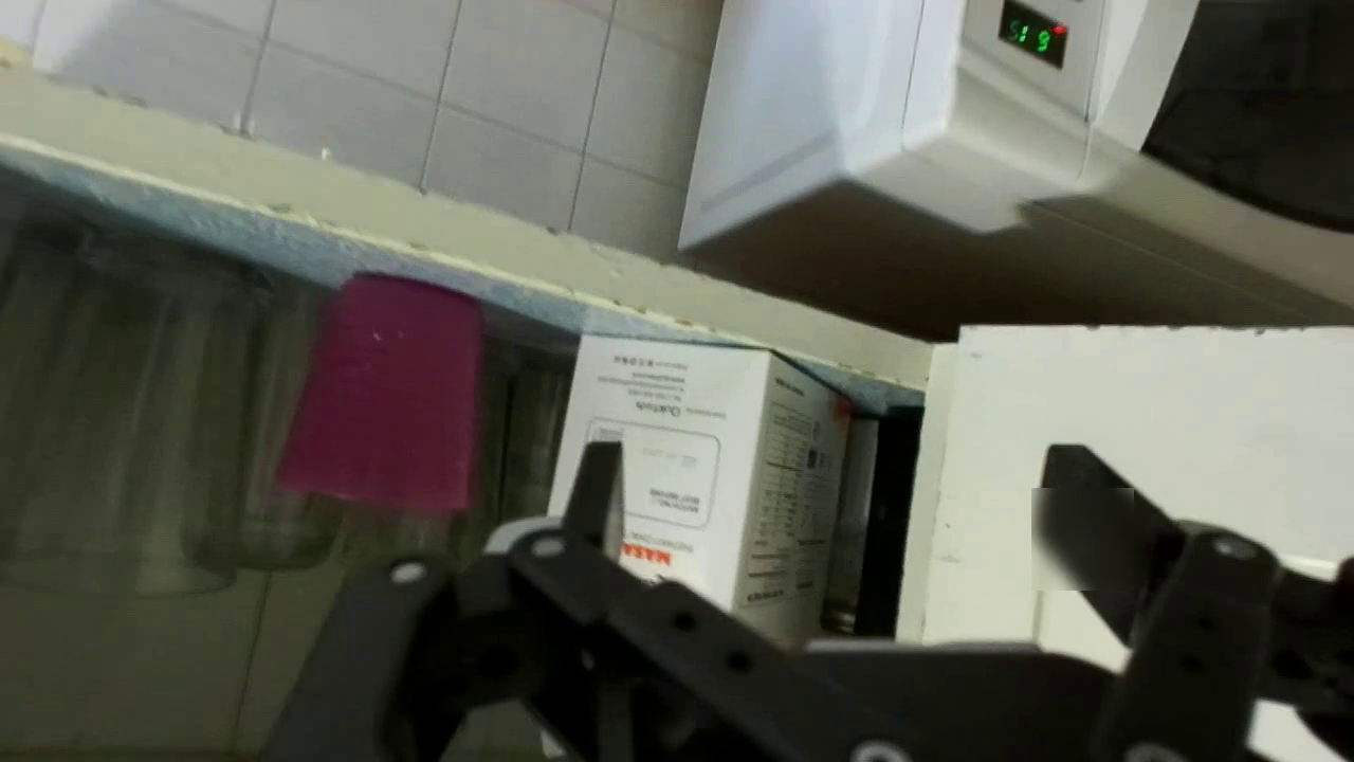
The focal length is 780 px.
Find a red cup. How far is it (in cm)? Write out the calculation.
Location: (387, 391)
Edge pixels: (307, 375), (479, 411)
Span in the image = sqrt((479 - 307)**2 + (411 - 375)**2) = 176 px
True span ~ 6.5 cm
Distance from the camera = focal length * true span / span in the image = 780 * 6.5 / 176 = 28.8 cm
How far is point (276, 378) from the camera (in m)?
0.355
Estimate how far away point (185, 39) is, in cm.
48.4
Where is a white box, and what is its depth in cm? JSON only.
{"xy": [666, 443], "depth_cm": 33.0}
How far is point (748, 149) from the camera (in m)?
0.471
